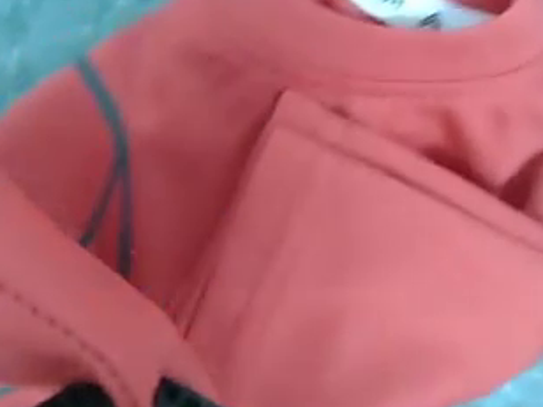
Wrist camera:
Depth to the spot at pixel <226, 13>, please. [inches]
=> 7.1 inches
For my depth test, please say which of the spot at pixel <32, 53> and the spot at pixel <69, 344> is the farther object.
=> the spot at pixel <32, 53>
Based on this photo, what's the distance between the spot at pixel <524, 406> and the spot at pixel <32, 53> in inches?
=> 5.9 inches
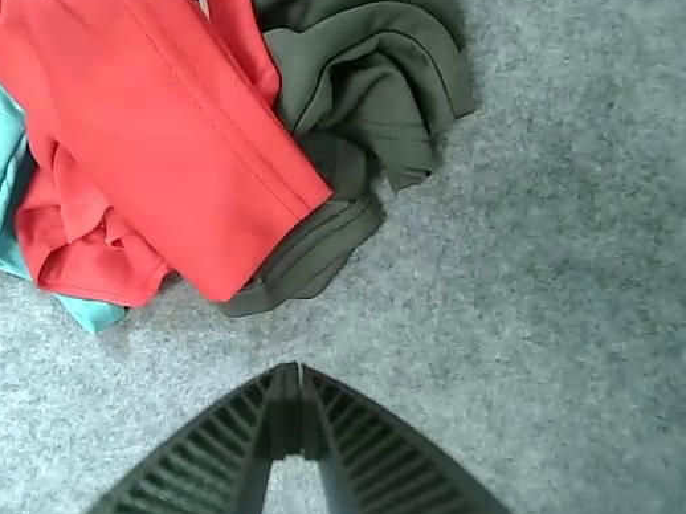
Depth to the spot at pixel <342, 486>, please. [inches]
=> 3.7 inches
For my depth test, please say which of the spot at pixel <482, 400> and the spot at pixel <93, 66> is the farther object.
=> the spot at pixel <482, 400>
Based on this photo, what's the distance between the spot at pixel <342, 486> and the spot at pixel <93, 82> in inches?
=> 5.4 inches
